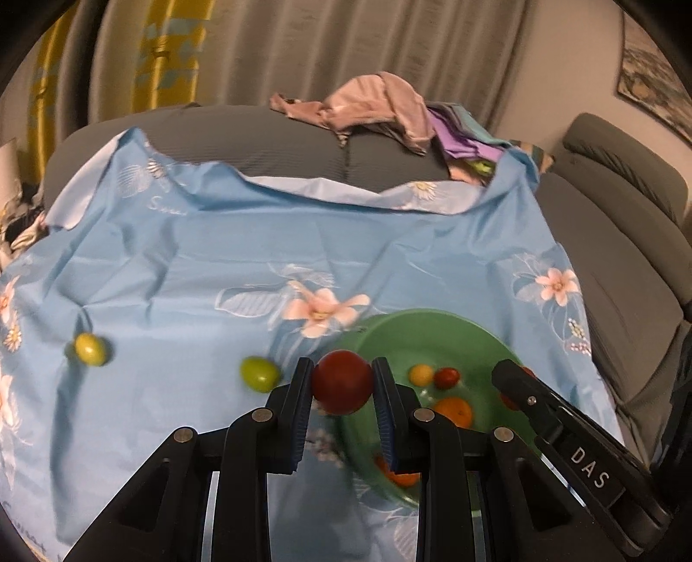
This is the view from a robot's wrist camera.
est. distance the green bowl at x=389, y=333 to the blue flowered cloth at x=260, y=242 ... 27.4 cm
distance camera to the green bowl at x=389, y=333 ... 25.8 cm
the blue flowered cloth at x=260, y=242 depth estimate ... 41.8 cm
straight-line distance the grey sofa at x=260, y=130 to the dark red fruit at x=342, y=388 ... 55.0 cm
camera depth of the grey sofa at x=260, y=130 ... 45.8 cm
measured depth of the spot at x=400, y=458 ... 6.4 cm
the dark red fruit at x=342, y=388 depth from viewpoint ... 10.8 cm
